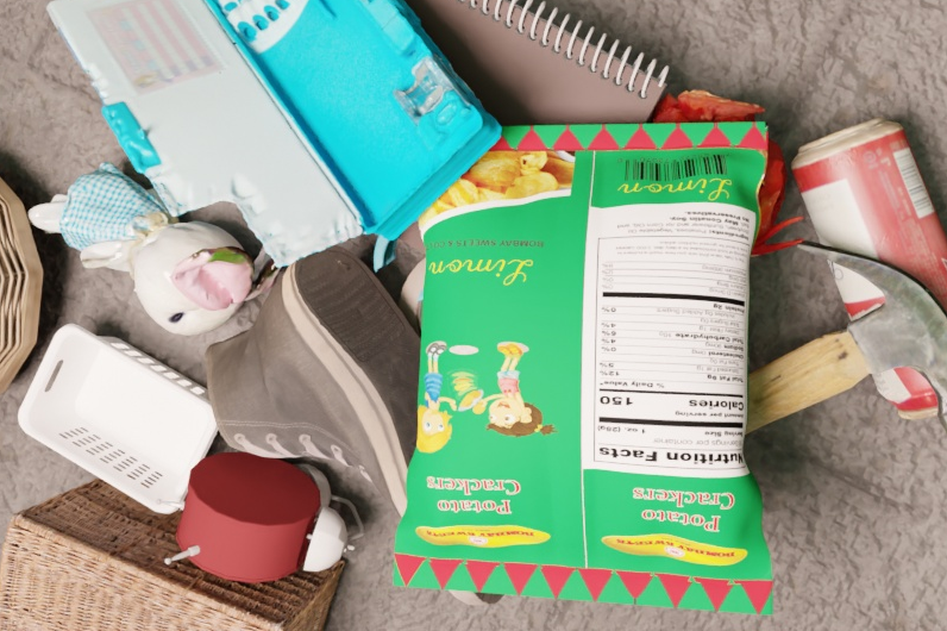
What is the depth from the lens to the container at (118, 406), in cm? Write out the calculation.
Opposite edges: (38, 366), (202, 459)
Physical span parallel to the image plane ~ 12.7 cm
Span in the image = sqrt((202 - 38)**2 + (459 - 366)**2) = 189 px
Focal length ~ 1090 px
Distance from the camera = focal length * physical span / span in the image = 1090 * 12.7 / 189 = 73.2 cm
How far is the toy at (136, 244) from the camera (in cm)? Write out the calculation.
Opposite edges: (72, 182), (235, 312)
Physical span parallel to the image plane ~ 13.8 cm
Span in the image = sqrt((235 - 72)**2 + (312 - 182)**2) = 208 px
Distance from the camera = focal length * physical span / span in the image = 1090 * 13.8 / 208 = 72.3 cm
